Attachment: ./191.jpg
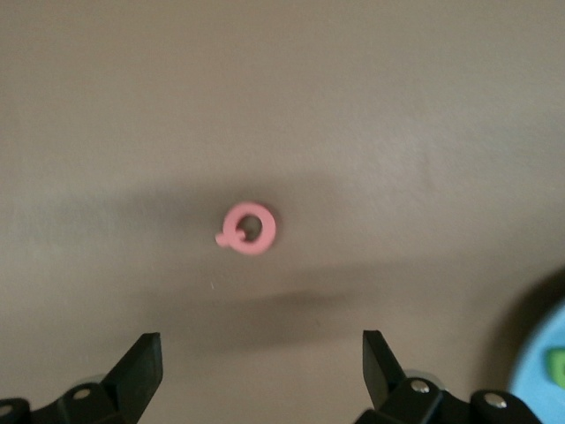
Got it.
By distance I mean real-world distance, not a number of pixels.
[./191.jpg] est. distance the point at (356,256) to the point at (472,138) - 10.4 centimetres
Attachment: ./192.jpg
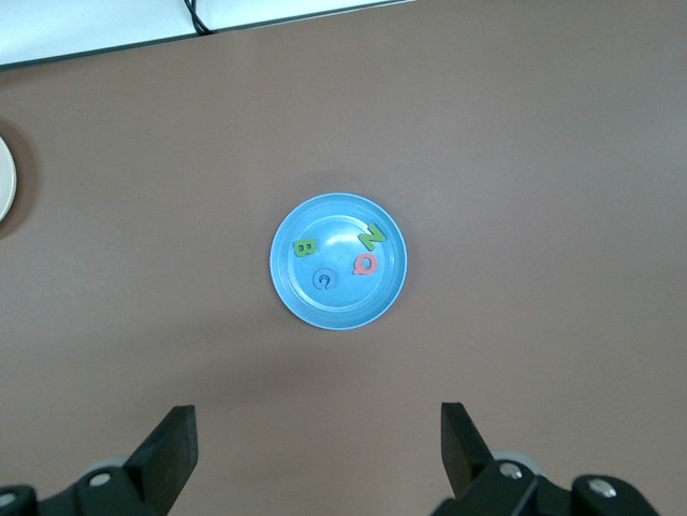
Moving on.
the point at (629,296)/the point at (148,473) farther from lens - the point at (629,296)
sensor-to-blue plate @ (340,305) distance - 62.0 centimetres
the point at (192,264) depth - 62.2 centimetres
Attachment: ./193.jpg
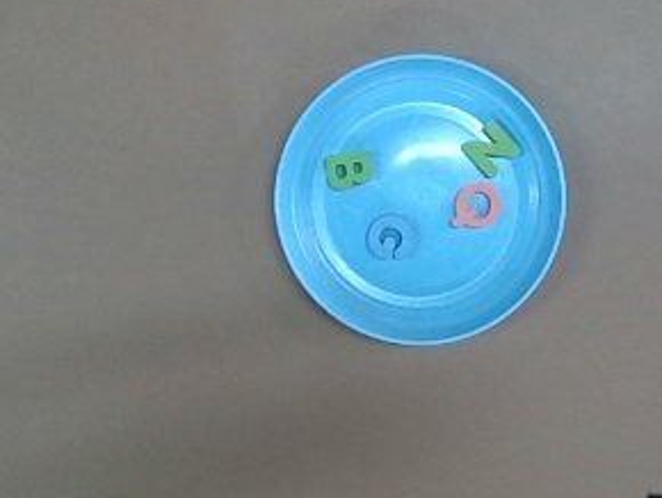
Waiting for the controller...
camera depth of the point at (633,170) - 60.4 centimetres
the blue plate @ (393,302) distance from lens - 61.9 centimetres
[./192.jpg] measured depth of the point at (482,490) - 9.7 centimetres
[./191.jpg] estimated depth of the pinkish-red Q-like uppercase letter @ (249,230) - 22.4 centimetres
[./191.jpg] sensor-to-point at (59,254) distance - 23.3 centimetres
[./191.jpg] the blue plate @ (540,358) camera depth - 21.1 centimetres
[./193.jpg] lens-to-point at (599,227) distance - 61.0 centimetres
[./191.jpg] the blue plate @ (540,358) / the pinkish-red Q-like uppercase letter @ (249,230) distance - 20.0 centimetres
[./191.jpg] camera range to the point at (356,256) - 22.1 centimetres
